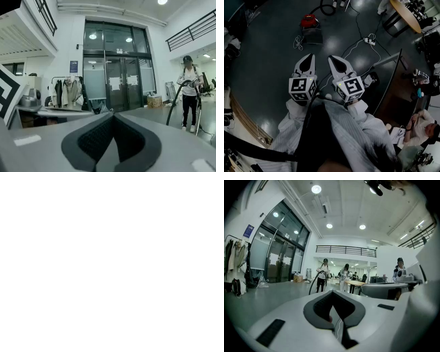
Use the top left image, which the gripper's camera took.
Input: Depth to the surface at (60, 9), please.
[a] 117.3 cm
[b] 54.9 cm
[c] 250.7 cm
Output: c
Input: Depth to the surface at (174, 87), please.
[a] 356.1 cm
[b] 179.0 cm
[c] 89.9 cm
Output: a
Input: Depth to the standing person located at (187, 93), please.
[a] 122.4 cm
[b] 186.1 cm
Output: a
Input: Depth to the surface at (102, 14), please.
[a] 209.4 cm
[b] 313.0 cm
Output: b
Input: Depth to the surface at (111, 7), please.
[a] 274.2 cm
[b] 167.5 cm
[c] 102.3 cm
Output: a
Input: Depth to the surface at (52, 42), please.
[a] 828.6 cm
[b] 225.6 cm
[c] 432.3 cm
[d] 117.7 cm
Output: b
